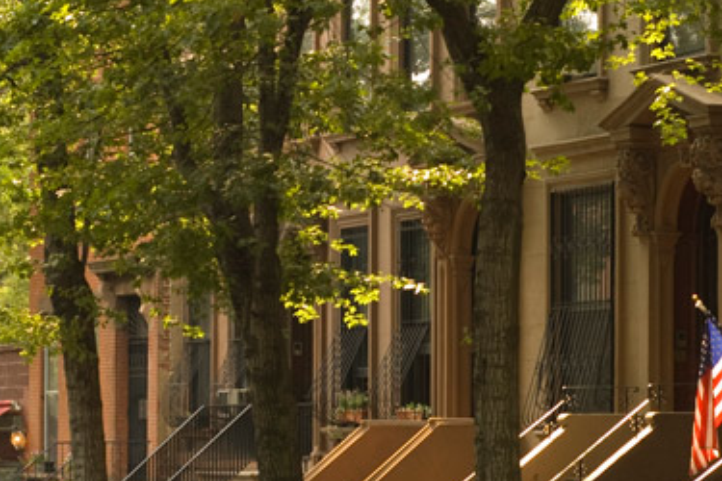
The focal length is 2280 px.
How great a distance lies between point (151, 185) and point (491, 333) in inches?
153

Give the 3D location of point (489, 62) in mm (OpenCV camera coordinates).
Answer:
(1036, -1429, 18294)

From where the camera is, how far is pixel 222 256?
74.6ft

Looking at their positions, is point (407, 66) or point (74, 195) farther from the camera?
point (407, 66)

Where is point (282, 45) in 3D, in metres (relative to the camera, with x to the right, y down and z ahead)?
(-0.75, -1.85, 21.58)

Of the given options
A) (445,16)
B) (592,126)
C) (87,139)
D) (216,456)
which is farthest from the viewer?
(216,456)

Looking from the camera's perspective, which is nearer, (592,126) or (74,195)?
(74,195)

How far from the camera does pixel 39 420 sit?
42.2 meters

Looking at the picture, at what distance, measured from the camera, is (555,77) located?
59.1 ft

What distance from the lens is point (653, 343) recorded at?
26.8 metres

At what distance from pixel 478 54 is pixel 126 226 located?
433 centimetres

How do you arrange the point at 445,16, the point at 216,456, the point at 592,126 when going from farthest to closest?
the point at 216,456, the point at 592,126, the point at 445,16

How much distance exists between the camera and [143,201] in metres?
21.3

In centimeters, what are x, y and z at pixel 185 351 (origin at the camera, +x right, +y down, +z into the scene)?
(-291, 184, 3791)

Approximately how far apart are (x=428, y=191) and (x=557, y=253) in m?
2.13

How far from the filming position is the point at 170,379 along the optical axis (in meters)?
37.8

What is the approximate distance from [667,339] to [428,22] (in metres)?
8.39

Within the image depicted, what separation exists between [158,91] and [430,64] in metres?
11.4

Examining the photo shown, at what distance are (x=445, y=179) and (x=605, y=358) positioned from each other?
4944 mm

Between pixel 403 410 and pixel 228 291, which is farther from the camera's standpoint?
pixel 403 410

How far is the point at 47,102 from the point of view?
928 inches

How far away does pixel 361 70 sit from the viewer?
21.6 metres

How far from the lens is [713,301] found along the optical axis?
26.9 metres
